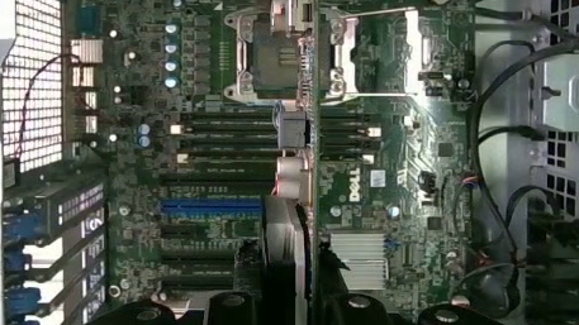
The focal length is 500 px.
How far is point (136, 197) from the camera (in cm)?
39.0
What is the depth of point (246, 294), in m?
0.11
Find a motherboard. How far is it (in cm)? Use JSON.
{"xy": [190, 94], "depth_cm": 38.6}
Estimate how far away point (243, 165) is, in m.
0.39
